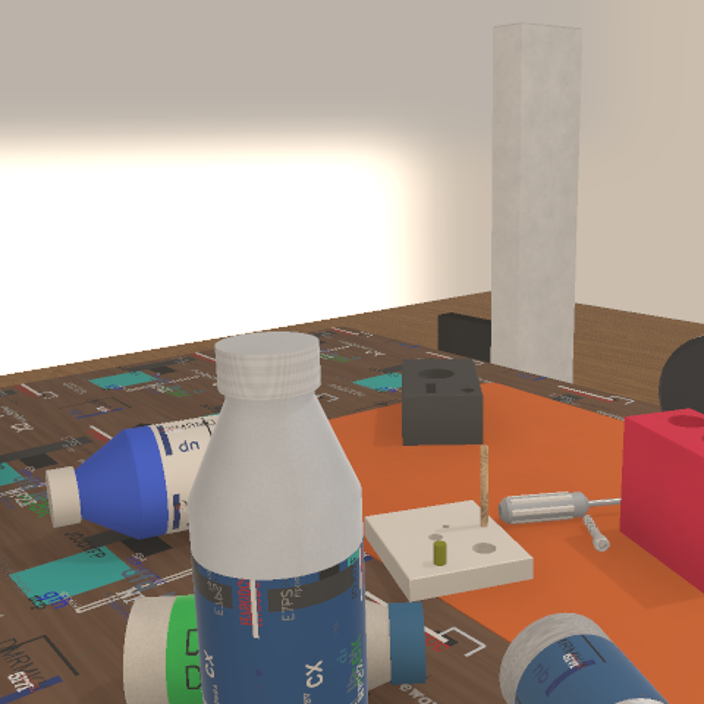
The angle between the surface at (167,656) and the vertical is 29°.
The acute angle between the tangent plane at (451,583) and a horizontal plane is 90°.
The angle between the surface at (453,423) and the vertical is 0°.
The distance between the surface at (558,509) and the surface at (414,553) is 9.7 cm.
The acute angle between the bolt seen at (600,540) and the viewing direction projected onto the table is 1°.
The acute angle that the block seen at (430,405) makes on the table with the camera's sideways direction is 87°.
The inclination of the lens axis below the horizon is 14°.
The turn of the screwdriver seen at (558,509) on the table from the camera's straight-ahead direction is 85°.
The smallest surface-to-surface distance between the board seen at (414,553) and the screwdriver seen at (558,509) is 1.1 cm.
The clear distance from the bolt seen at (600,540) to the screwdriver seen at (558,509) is 0.4 cm.
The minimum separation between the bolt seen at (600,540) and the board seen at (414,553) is 4.3 cm.
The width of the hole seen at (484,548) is 1.2 cm.
